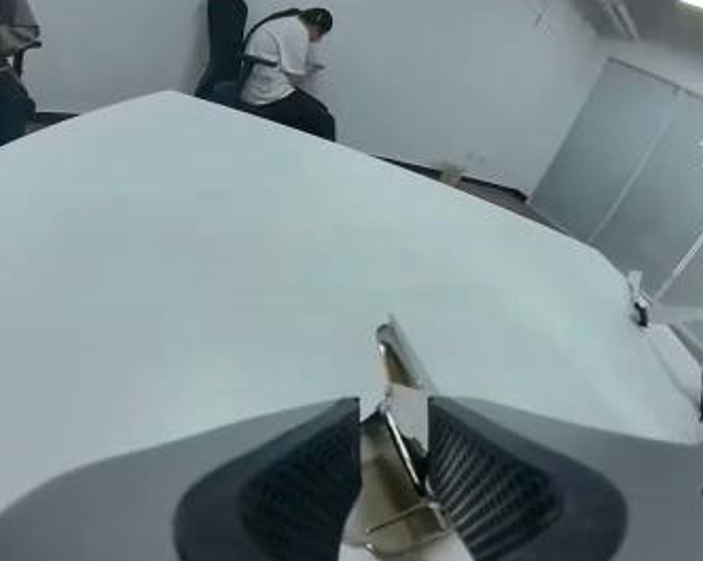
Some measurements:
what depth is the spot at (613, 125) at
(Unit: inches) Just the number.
114.0

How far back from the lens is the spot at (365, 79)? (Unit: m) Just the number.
2.310

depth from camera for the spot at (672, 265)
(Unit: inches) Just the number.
98.8

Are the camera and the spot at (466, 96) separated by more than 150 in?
no

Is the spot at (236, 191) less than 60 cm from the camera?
yes

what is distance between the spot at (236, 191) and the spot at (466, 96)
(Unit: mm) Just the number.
3272

